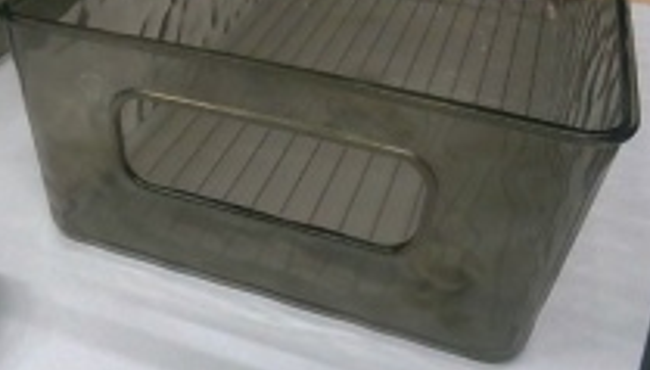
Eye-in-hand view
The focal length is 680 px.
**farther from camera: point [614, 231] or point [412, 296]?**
point [614, 231]

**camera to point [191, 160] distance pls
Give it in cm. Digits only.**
24.8

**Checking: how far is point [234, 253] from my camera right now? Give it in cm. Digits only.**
19.3

